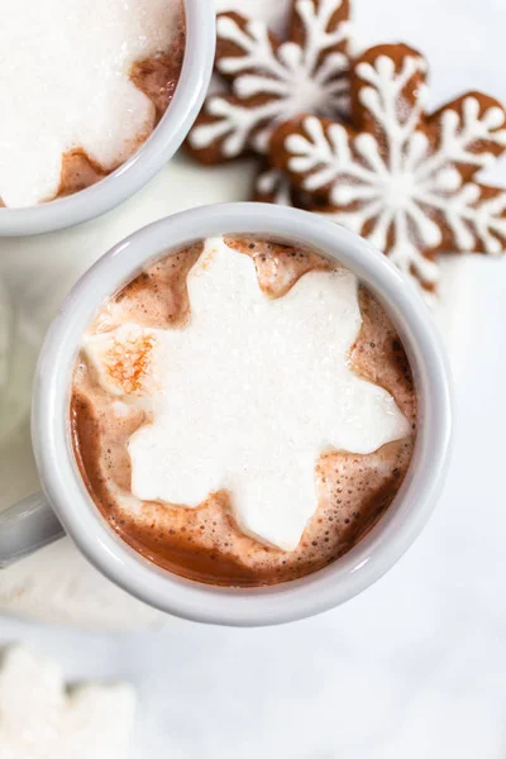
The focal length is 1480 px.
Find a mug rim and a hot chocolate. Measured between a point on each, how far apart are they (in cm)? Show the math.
Mug rim: pixel (233, 597), depth ≈ 30.5 cm
Hot chocolate: pixel (243, 411), depth ≈ 30.4 cm
Offset in the image plane ≈ 3.9 cm
Depth offset = 30.5 - 30.4 = 0.1 cm
Distance = √(offset in the image plane² + depth offset²) = √(3.9² + 0.1²) = 3.9 cm
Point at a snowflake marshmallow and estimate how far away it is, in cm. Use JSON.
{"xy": [256, 395], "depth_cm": 30.4}
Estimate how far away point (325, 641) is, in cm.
38.4
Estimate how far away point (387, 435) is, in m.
0.311
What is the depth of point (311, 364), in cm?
30.6
